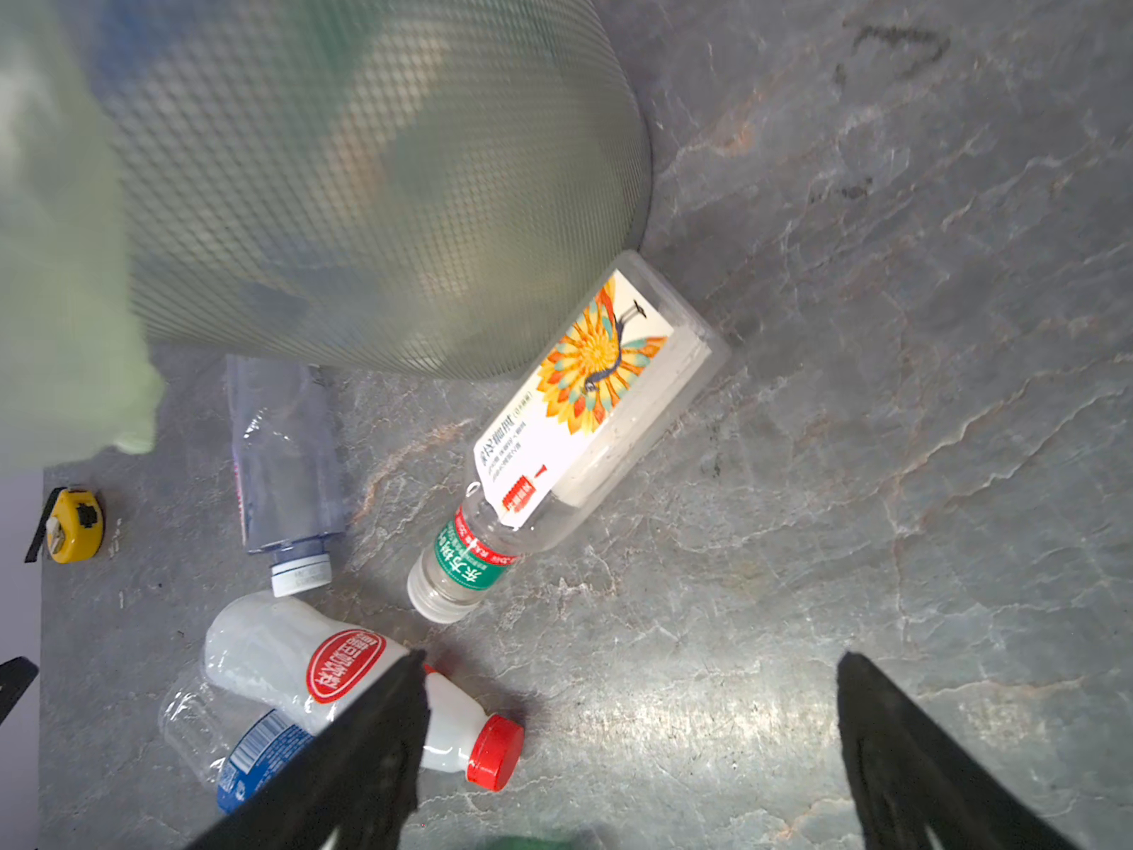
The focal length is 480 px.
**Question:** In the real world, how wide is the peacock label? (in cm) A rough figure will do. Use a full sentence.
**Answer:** The true width of the peacock label is 4 cm.

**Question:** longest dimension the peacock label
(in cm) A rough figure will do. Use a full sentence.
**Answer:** Physically, the peacock label is about 11 cm in length.

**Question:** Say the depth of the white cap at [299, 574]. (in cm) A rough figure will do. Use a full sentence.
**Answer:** As far as I can tell, the white cap at [299, 574] is 31 cm from the camera.

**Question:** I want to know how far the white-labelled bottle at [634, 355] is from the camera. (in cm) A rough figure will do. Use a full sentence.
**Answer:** The range from the camera to the white-labelled bottle at [634, 355] is 19 cm.

